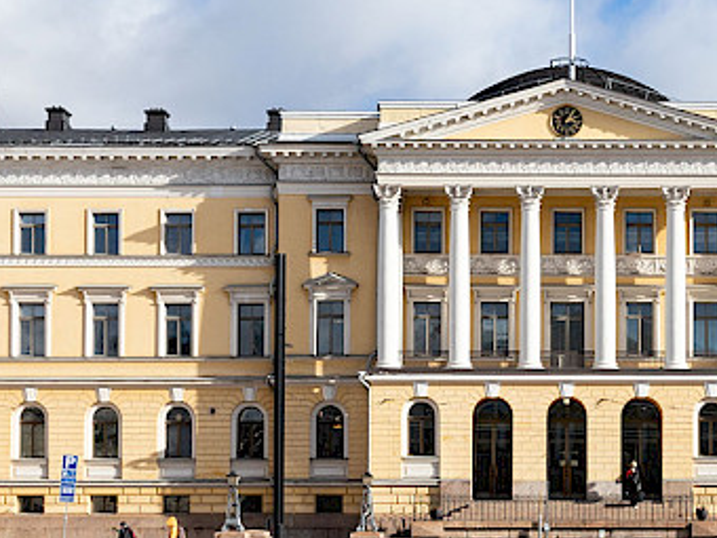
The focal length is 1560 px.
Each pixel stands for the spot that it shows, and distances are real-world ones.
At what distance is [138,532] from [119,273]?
9412 mm

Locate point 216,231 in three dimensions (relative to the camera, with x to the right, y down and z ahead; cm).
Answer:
(-509, -136, 5807)

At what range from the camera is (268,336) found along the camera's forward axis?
5737 cm

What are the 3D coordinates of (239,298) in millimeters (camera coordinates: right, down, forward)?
(-4246, 1089, 57747)

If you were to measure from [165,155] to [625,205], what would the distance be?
16.7 meters

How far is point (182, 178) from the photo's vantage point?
5832 centimetres

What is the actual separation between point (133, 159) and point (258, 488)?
41.7ft

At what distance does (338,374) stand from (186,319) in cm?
598

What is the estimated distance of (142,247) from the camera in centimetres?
5848

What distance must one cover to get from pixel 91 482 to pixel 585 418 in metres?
18.0

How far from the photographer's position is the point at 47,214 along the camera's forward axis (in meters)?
59.0

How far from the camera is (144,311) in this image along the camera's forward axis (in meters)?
58.2

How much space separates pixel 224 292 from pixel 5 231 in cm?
834

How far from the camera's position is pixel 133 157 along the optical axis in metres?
58.2

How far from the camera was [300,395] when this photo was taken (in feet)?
187

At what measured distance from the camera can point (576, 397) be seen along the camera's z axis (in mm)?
52987

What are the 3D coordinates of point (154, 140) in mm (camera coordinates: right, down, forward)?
(-7569, -4830, 60743)

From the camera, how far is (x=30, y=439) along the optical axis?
2302 inches
